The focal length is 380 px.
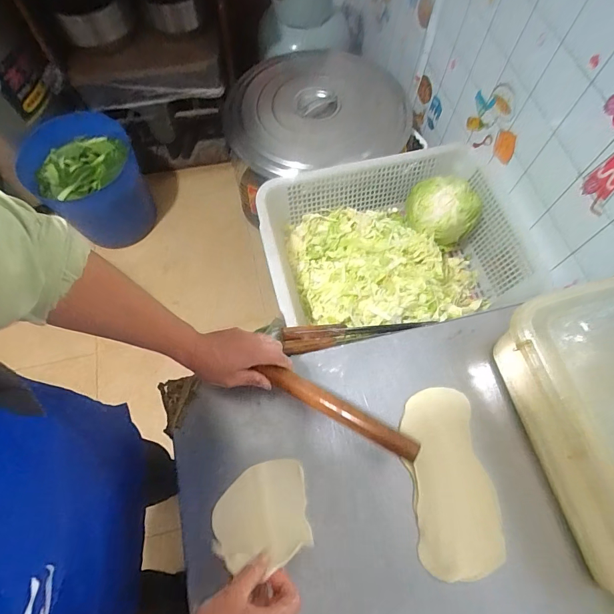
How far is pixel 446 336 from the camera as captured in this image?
0.589 metres

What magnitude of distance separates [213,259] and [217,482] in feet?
4.231

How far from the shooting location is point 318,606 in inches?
18.09

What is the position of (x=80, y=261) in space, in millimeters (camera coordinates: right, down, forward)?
(-205, -41, 347)

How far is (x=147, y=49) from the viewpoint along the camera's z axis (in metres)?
1.224

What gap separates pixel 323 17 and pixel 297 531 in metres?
1.268

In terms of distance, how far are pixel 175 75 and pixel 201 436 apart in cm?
125.4

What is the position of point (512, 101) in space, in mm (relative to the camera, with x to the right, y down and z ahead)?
(399, -398, 745)

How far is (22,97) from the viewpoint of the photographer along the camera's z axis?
47.25 inches

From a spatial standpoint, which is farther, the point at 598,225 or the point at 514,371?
the point at 598,225

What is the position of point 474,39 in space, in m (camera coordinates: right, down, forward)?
(0.361, -0.577, 0.827)

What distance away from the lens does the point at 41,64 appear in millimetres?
1190

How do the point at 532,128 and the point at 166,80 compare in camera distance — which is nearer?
the point at 532,128

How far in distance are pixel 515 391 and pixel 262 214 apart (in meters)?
0.569

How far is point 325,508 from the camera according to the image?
1.653ft

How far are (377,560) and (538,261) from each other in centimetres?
64.2

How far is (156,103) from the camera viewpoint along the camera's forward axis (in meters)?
1.400

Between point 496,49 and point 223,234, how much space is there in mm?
1204

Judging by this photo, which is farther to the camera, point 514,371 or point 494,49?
point 494,49

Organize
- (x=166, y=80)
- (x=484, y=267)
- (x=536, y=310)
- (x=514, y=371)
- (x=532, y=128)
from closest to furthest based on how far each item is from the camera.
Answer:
(x=536, y=310) < (x=514, y=371) < (x=532, y=128) < (x=484, y=267) < (x=166, y=80)

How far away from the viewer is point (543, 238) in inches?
30.31

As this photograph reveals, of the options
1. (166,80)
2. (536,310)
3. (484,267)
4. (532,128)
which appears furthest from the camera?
(166,80)

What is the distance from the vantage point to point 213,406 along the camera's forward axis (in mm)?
561
